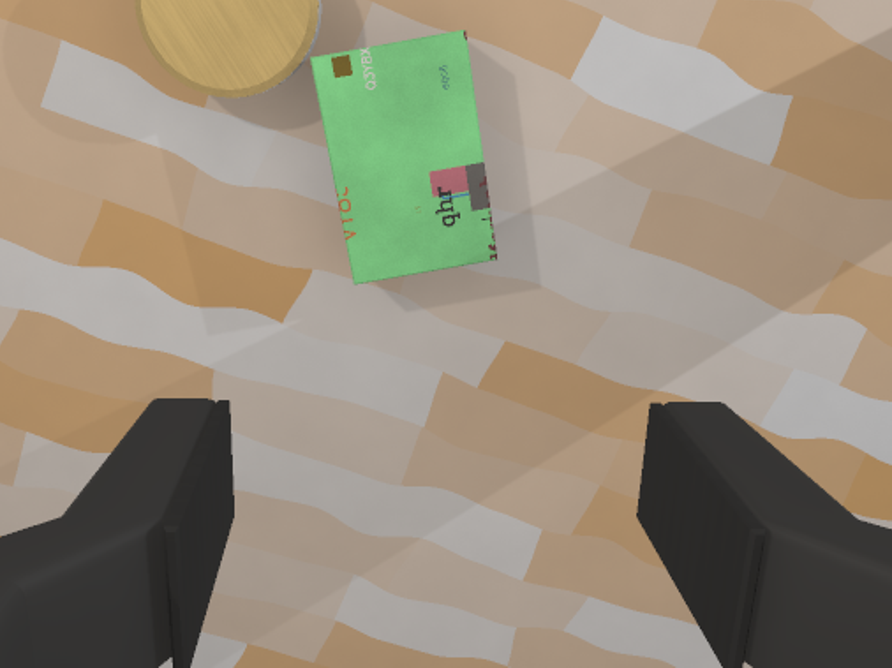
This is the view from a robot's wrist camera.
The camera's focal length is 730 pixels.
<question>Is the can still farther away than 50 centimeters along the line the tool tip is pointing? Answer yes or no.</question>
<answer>no</answer>
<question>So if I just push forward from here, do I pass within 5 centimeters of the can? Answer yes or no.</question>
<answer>no</answer>
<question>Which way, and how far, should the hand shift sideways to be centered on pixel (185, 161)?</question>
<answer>left 10.7 centimeters</answer>
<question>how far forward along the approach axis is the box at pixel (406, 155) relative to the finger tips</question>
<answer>25.9 centimeters</answer>
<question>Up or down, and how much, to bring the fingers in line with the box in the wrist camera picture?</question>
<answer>up 0.6 centimeters</answer>
